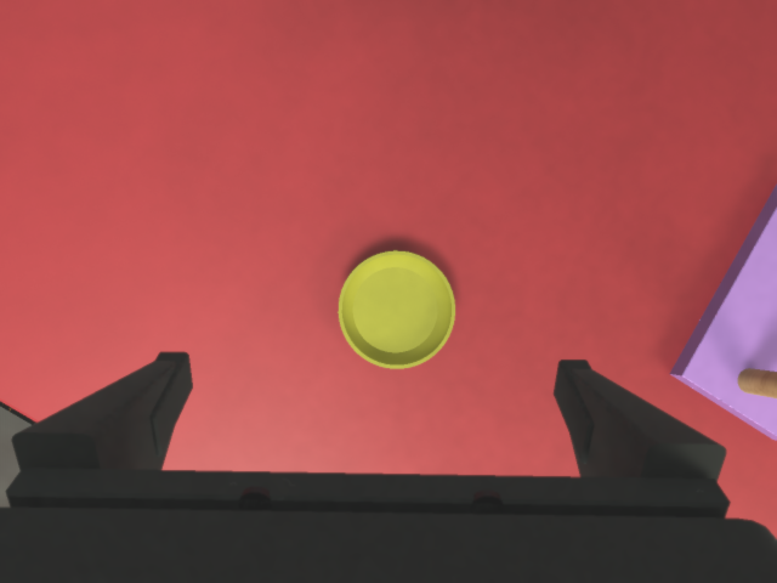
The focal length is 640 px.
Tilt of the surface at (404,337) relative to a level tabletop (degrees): 0
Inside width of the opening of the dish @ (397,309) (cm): 6.3
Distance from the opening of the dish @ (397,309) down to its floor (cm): 0.9
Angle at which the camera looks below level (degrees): 84
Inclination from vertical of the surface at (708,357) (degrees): 90
